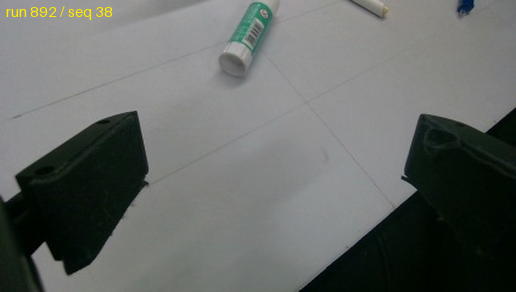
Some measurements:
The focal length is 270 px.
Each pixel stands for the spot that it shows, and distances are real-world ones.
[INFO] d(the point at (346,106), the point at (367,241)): 112 millimetres.
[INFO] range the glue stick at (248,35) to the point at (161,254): 176 millimetres.
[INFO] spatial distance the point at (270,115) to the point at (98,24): 173 millimetres.
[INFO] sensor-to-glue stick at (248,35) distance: 219 millimetres.
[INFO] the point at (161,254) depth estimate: 158 millimetres.
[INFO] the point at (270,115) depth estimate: 215 millimetres.
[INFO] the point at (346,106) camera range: 230 millimetres.
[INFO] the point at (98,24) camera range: 233 millimetres.
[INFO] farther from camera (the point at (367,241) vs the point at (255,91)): The point at (255,91).
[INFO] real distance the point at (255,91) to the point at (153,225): 129 millimetres.
